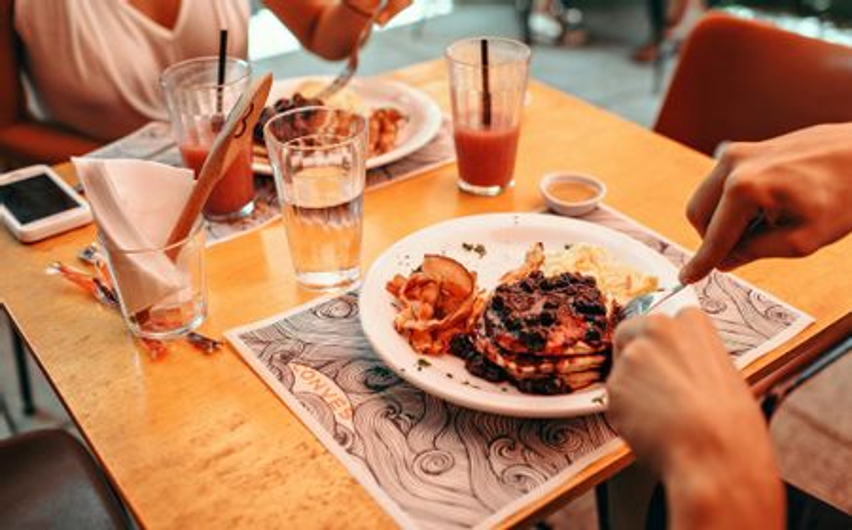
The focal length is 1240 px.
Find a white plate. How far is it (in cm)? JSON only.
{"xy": [489, 271], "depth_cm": 106.2}
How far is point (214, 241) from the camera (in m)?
1.113
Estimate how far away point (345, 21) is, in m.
1.352
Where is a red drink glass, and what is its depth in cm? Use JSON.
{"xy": [207, 123], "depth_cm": 114.5}
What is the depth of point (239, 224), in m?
1.136
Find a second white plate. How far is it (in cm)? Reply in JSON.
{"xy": [377, 99], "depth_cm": 133.8}
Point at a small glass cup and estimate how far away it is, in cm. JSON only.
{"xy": [320, 190], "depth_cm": 104.7}
